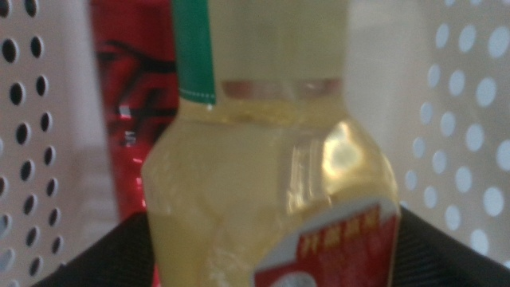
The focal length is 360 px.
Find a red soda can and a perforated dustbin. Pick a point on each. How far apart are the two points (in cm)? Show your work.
Red soda can: pixel (131, 96), depth ≈ 19.5 cm
Perforated dustbin: pixel (470, 104), depth ≈ 18.8 cm
Offset across the image ≈ 17.8 cm
Depth offset = 19.5 − 18.8 = 0.7 cm
Straight-line distance = √(offset across the image² + depth offset²) = √(17.8² + 0.7²) = 17.8 cm
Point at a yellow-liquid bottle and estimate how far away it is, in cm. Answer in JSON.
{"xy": [271, 160], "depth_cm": 15.6}
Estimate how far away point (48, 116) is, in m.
0.18
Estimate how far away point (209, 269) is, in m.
0.10
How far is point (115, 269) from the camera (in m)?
0.09
